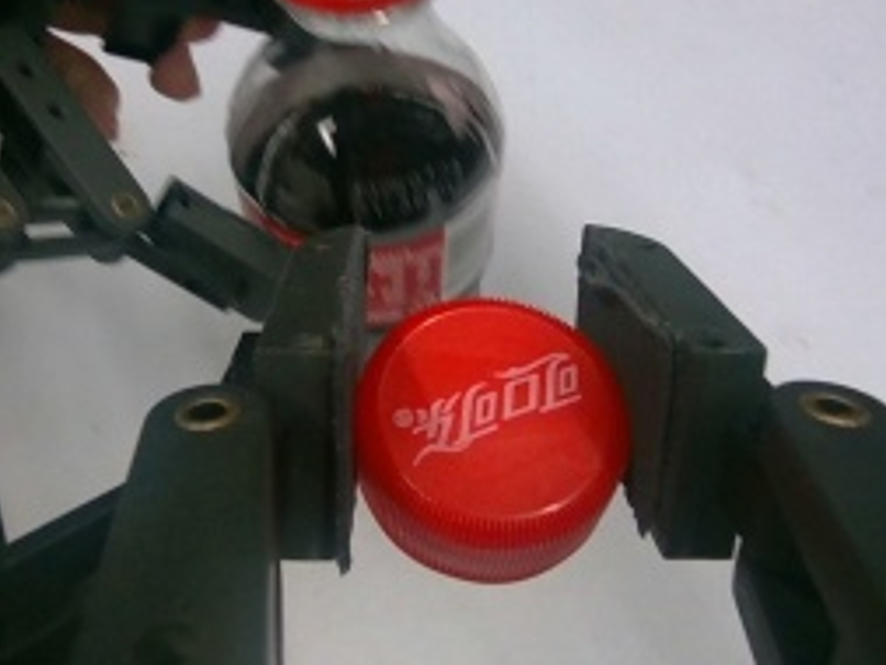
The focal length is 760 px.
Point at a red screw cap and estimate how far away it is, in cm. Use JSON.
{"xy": [488, 439], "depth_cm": 8.1}
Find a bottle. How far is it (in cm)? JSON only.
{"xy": [365, 124], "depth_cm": 14.7}
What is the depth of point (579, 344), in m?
0.089
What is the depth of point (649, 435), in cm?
8.0
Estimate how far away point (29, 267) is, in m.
0.320
